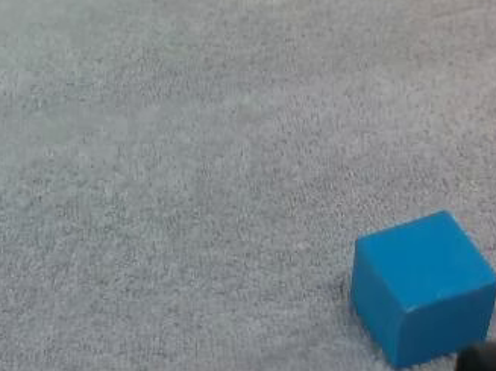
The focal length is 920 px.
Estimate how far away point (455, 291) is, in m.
0.31
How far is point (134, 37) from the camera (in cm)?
49.0
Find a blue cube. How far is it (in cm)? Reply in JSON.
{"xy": [423, 283], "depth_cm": 31.3}
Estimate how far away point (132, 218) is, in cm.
39.6
